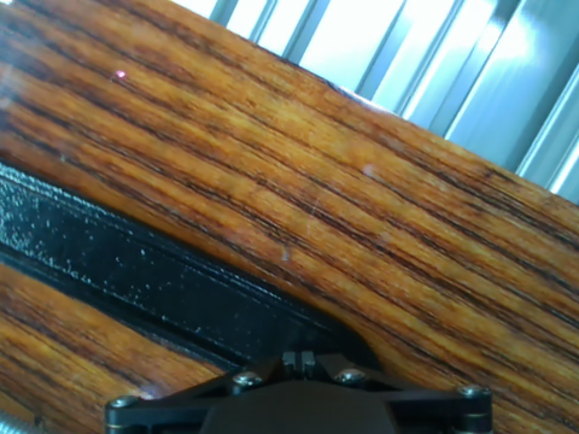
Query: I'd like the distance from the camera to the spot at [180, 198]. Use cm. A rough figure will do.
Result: 27
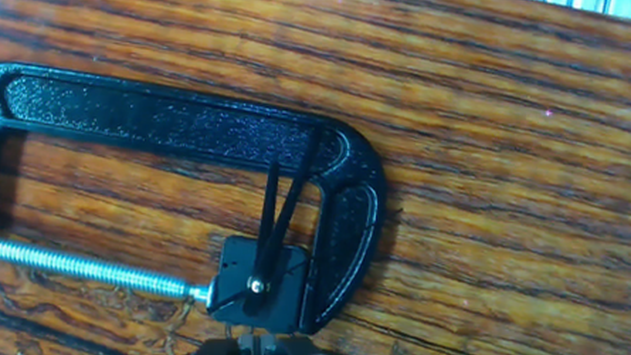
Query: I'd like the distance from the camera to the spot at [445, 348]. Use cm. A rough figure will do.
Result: 40
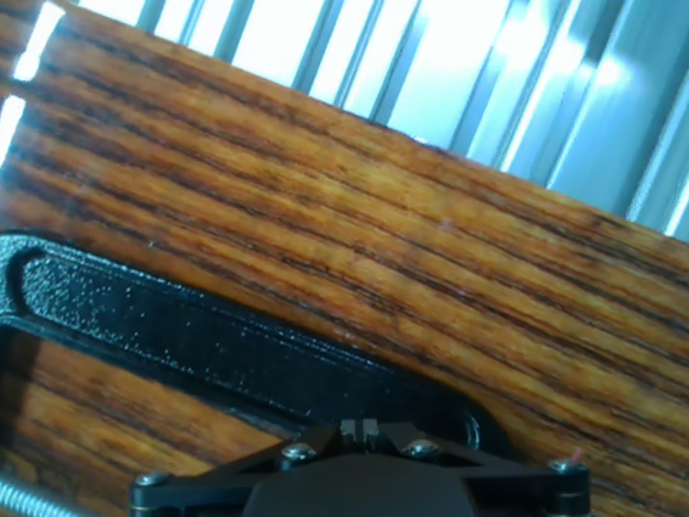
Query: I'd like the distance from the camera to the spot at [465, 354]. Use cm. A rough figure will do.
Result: 29
